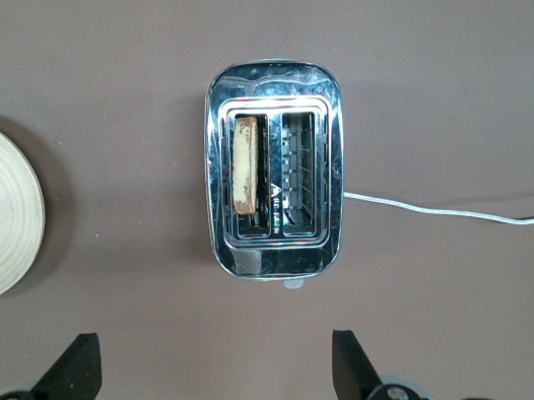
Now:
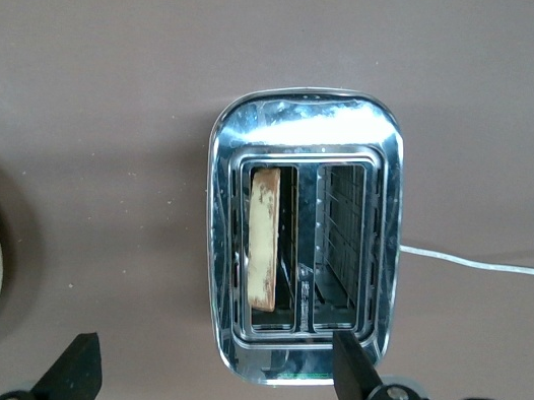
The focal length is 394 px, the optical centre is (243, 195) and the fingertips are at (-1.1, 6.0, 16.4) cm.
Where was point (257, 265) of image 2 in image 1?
[239, 176]
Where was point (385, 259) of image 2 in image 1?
[333, 180]
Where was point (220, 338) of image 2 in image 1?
[216, 244]
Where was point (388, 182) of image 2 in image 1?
[332, 124]
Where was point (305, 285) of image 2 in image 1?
[276, 200]
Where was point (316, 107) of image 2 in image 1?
[278, 71]
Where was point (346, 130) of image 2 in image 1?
[301, 87]
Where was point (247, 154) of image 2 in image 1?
[231, 106]
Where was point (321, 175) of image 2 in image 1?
[284, 120]
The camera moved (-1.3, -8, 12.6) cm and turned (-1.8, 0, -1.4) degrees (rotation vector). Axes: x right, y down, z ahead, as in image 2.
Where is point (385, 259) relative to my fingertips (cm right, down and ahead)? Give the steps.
In image 1: (333, 180)
Lens distortion: small
Without the rotation = (333, 180) rotated by (1.8, 0, 1.4) degrees = (334, 170)
Parallax in y = 170 - 259 = -89 px
Pixels from centre = 170 - 195 = -25 px
Depth = (focal length * move down - pixels from centre * move ahead) / parallax = (394 * (-8) - (-25) * 12.6) / (-89) = (-3152 - (-315)) / (-89) = -2837 / (-89) = 31.9 cm
Right of the camera = (x - centre x) * depth / focal length = (385 - 243) * 31.9 / 394 = 11.5 cm
Down from the camera = (y - centre y) * depth / focal length = (259 - 195) * 31.9 / 394 = 5.2 cm
Offset = (right, down, depth) - fingertips = (11.5, 5.2, 31.9) - (-1.1, 6.0, 16.4) = (12.6, -0.8, 15.5) cm
Between the fingers? no
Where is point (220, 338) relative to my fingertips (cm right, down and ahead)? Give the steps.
In image 1: (216, 244)
Lens distortion: small
Without the rotation = (216, 244) rotated by (1.8, 0, 1.4) degrees = (215, 231)
Parallax in y = 231 - 338 = -107 px
Pixels from centre = 231 - 195 = 36 px
Depth = (focal length * move down - pixels from centre * move ahead) / parallax = (394 * (-8) - 36 * 12.6) / (-107) = (-3152 - 453.6) / (-107) = -3605.6 / (-107) = 33.7 cm
Right of the camera = (x - centre x) * depth / focal length = (220 - 243) * 33.7 / 394 = -2.0 cm
Down from the camera = (y - centre y) * depth / focal length = (338 - 195) * 33.7 / 394 = 12.2 cm
Offset = (right, down, depth) - fingertips = (-2.0, 12.2, 33.7) - (-1.1, 6.0, 16.4) = (-0.9, 6.2, 17.3) cm
Between the fingers? no
